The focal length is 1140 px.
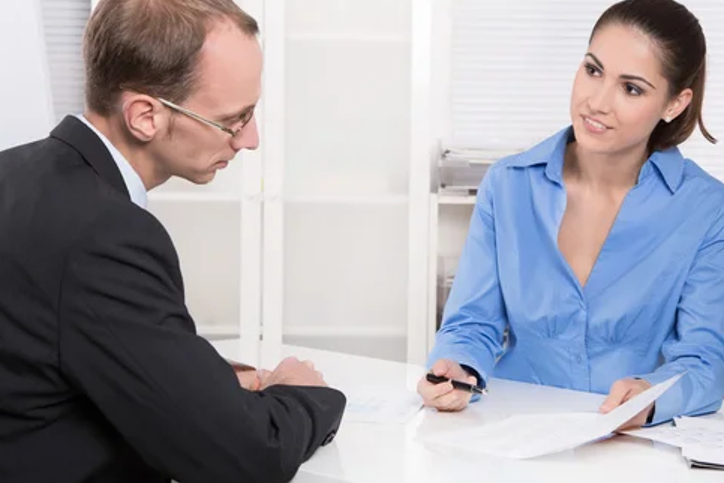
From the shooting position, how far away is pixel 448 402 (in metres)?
1.79

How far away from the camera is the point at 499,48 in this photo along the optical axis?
144 inches

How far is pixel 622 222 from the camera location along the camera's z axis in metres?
2.21

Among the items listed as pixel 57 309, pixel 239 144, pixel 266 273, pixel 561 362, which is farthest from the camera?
pixel 266 273

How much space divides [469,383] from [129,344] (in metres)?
0.72

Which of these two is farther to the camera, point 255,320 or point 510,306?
point 255,320

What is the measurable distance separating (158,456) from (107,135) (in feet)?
1.50

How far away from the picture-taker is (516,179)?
2338 millimetres

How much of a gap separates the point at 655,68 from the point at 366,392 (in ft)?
2.87

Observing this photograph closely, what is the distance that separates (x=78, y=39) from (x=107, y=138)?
2231mm

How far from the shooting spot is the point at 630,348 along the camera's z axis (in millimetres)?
2185

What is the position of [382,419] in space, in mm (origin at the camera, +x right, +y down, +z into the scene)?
(32, 268, 1721)

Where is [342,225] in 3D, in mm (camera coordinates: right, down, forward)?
(-60, -49, 3520)

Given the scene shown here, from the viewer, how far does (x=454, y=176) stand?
11.4 feet

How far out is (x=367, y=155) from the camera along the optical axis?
3.49 meters

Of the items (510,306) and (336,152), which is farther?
(336,152)

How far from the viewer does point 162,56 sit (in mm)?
1488

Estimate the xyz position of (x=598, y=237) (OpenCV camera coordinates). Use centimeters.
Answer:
(47, -1, 228)

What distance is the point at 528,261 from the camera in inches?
88.6

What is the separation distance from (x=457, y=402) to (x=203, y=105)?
629 mm

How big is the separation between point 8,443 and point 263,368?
732 millimetres

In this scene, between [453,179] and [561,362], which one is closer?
[561,362]

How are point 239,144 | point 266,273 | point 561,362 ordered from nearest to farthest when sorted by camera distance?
point 239,144
point 561,362
point 266,273
